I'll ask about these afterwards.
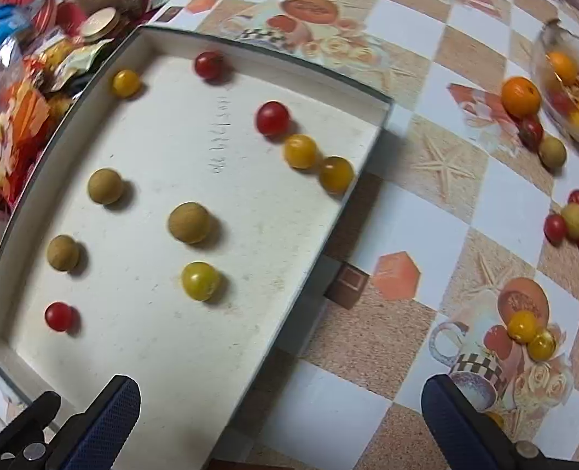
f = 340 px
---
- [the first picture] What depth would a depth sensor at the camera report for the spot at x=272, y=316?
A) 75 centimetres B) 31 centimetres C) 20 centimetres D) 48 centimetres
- C
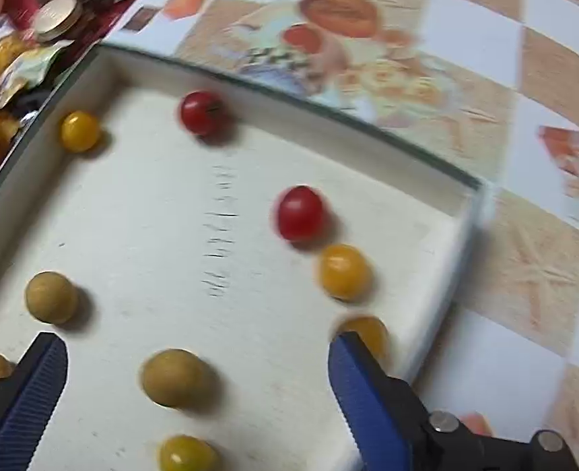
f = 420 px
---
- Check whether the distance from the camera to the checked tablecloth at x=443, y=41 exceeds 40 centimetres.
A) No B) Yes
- A
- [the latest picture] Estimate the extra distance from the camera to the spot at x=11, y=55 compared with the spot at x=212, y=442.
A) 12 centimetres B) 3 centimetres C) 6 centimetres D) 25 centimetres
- D
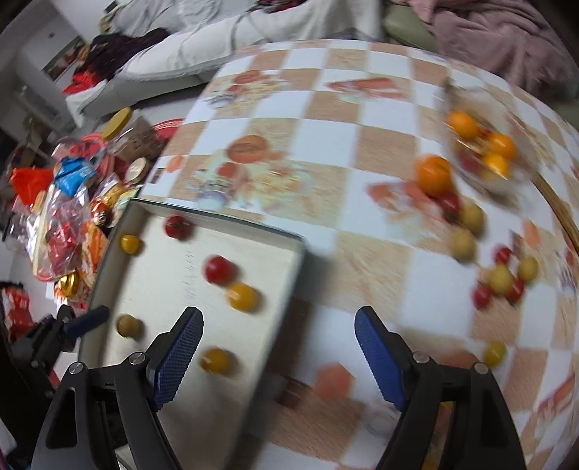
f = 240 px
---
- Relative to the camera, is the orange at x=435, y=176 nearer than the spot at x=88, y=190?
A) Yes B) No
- A
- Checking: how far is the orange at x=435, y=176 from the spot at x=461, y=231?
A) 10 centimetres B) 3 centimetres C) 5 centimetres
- C
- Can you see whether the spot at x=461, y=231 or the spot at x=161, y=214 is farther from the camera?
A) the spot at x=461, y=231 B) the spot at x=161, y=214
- B
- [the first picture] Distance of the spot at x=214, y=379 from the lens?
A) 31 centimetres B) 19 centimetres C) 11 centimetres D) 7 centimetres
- B
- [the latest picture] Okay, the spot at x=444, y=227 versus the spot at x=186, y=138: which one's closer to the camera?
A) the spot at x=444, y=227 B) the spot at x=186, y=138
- A
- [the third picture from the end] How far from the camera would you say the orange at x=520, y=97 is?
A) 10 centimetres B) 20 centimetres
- B
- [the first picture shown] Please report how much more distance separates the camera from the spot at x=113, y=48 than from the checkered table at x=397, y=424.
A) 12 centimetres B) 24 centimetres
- B
